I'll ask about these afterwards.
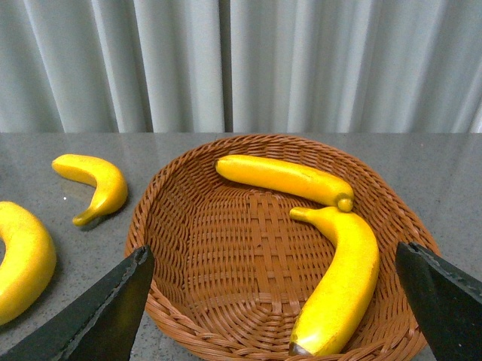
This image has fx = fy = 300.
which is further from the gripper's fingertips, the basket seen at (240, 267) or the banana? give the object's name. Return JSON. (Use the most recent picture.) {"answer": "banana"}
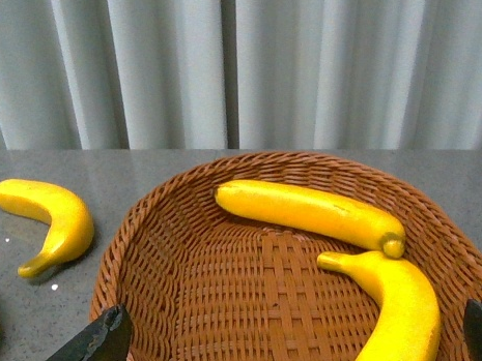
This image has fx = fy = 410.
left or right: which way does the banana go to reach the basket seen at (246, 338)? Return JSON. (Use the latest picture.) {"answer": "right"}
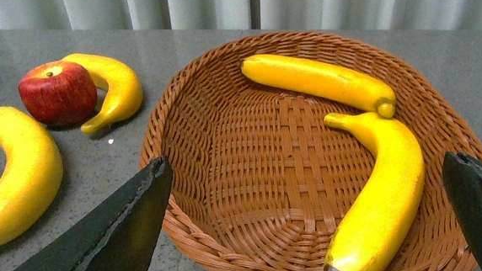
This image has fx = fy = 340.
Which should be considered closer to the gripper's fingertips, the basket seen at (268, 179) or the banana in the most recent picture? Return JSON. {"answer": "basket"}
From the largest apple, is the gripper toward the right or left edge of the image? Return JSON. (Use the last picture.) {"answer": "right"}
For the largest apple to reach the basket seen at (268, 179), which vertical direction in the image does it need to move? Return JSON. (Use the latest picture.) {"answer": "down"}
